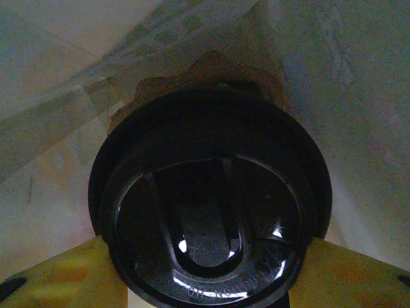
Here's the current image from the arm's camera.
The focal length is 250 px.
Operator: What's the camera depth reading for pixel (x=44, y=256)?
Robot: Roughly 26.3 cm from the viewpoint.
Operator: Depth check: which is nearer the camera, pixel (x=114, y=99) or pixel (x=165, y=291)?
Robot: Looks like pixel (x=165, y=291).
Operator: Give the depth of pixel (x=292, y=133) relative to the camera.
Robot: The camera is 8.3 cm from pixel (x=292, y=133).
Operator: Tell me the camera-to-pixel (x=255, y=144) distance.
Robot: The camera is 6.9 cm from pixel (x=255, y=144).
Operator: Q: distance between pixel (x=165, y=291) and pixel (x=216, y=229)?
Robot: They're about 3.1 cm apart.
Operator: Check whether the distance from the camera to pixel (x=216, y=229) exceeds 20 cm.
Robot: No
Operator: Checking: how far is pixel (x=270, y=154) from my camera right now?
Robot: Around 6.9 cm.
